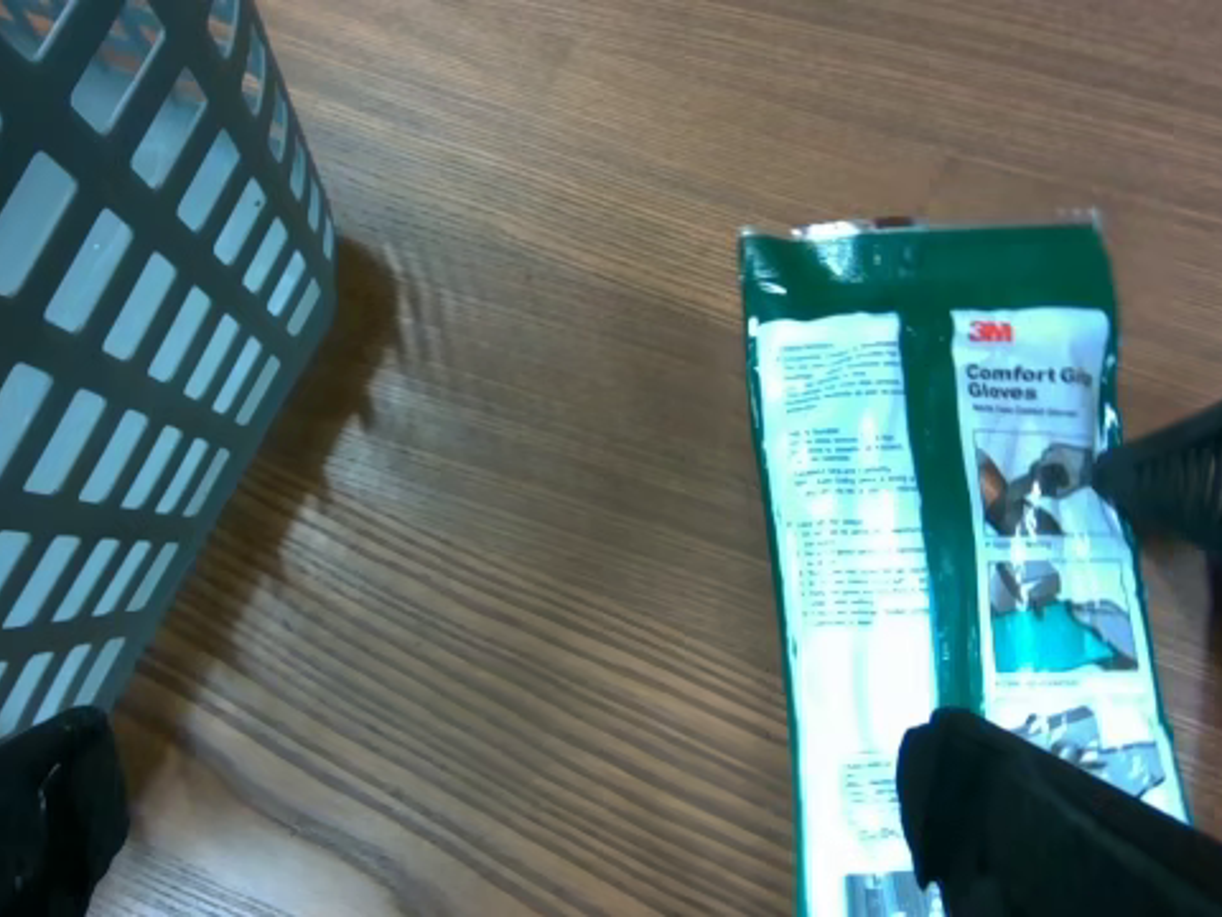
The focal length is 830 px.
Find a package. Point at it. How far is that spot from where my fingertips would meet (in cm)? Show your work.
Where the fingertips would meet: pixel (515, 753), depth ~ 9.5 cm
Package: pixel (930, 510), depth ~ 29.2 cm
Ahead = object depth - fingertip depth = 29.2 - 9.5 = 19.7 cm
Right of the fingertips ~ 14.5 cm
Down from the fingertips ~ -1.6 cm
Straight-line distance = sqrt(ahead**2 + right**2 + down**2) = sqrt(19.7**2 + 14.5**2 + (-1.6)**2) = 24.5 cm
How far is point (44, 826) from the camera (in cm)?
8.1
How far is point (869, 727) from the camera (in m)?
0.279
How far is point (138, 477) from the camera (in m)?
0.234
